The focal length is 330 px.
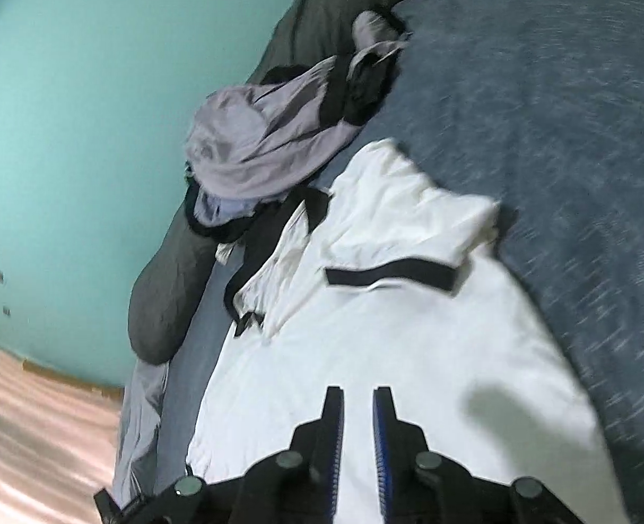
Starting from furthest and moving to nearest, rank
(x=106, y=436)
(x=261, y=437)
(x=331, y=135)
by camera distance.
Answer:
(x=106, y=436)
(x=331, y=135)
(x=261, y=437)

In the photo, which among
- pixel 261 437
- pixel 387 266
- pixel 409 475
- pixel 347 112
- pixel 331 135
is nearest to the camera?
pixel 409 475

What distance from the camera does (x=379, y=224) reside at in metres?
0.263

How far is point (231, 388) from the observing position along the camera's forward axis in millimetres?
439

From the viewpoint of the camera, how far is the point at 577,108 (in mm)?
150

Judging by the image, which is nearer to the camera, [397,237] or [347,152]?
[397,237]

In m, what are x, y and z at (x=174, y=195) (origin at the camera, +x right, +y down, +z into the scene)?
(-0.591, -0.280, 1.195)

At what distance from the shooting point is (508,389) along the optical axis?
12.5 centimetres

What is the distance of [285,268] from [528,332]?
31.7cm

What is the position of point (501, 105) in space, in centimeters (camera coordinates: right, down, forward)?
(13.9, -13.4, 21.4)

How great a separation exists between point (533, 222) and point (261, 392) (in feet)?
1.062

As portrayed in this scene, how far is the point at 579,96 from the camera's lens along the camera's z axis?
0.150 m

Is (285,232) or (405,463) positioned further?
(285,232)

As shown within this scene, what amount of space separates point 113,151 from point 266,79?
0.765 m

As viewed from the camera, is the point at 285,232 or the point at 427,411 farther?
the point at 285,232

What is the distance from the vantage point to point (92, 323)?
4.860ft

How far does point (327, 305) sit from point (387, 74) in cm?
37.3

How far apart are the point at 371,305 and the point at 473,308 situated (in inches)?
3.69

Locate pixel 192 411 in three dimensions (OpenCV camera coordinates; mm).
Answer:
(-325, 347, 686)

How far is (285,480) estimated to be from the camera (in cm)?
6.7

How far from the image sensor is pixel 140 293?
1153 millimetres

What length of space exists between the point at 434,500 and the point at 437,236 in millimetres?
158

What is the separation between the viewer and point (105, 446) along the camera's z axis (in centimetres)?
148.5
